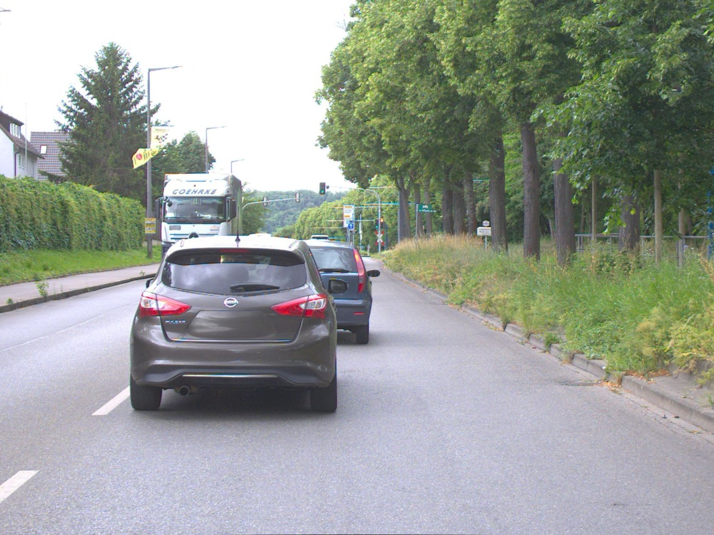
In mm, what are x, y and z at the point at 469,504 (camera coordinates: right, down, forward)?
(661, 1387, 8993)

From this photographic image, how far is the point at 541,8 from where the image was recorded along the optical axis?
99.0 feet

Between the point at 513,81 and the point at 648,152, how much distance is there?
24.0ft

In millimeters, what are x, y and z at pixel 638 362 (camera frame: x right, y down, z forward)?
(2974, 994, 16194)

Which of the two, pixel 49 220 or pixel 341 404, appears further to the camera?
pixel 49 220

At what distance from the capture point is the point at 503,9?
3145 centimetres

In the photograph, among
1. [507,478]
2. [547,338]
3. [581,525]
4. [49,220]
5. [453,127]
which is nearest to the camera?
[581,525]

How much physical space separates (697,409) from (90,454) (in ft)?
17.6

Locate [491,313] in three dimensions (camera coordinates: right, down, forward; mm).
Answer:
(2701, 911, 30607)

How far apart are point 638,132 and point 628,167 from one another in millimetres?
631

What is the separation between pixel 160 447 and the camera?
36.3ft

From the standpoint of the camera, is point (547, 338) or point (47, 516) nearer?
point (47, 516)

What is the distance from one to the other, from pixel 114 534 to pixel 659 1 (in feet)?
56.0

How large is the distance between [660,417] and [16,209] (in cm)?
4470

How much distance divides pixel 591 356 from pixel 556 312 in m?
4.69

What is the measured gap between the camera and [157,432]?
1191cm

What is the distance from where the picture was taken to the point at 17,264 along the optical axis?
165 ft

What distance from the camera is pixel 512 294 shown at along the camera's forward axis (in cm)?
2843

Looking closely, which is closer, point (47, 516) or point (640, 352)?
point (47, 516)

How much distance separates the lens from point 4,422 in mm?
12779

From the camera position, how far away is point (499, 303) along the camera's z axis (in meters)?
29.1

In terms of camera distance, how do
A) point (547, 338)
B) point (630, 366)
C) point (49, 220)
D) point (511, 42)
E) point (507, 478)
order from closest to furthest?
1. point (507, 478)
2. point (630, 366)
3. point (547, 338)
4. point (511, 42)
5. point (49, 220)

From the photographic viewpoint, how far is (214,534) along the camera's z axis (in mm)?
8013
